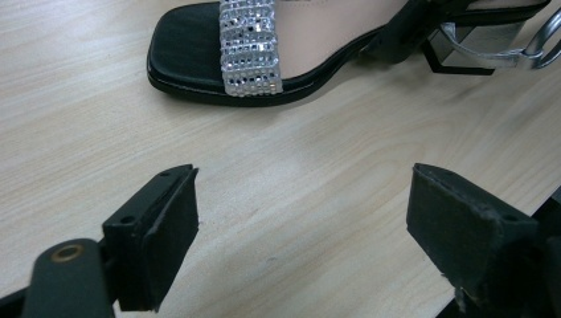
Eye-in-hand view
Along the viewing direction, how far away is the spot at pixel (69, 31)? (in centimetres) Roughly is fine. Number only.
21
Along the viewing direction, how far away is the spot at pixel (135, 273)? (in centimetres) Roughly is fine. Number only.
7
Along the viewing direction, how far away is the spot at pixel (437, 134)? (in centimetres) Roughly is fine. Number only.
20
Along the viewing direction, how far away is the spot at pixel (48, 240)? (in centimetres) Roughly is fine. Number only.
13
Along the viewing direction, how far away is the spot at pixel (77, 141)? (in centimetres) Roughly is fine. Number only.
16
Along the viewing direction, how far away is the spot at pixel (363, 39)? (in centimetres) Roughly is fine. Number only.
19
